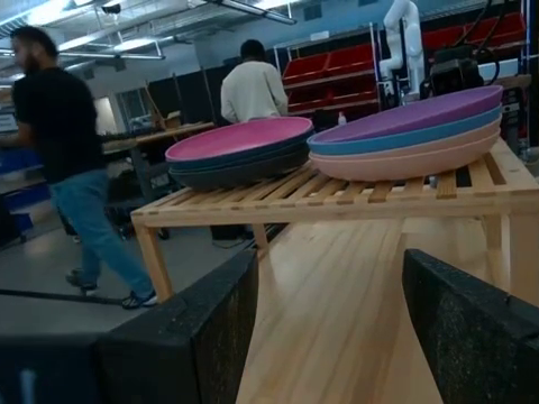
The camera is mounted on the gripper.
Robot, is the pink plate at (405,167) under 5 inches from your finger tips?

No.

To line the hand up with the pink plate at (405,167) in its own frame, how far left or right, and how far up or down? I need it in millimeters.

Right: 78 millimeters, down: 23 millimeters.

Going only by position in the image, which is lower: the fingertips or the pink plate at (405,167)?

The fingertips.

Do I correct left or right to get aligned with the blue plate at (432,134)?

Right.

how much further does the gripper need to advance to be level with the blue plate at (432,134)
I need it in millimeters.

210 millimeters.

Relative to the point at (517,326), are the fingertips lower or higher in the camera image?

Higher.

